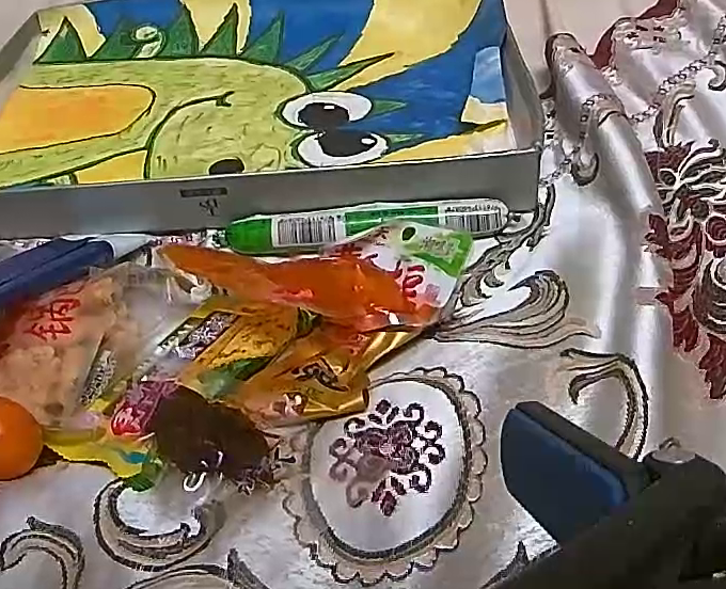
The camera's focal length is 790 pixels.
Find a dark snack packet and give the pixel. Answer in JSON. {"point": [206, 446]}
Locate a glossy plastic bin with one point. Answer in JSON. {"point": null}
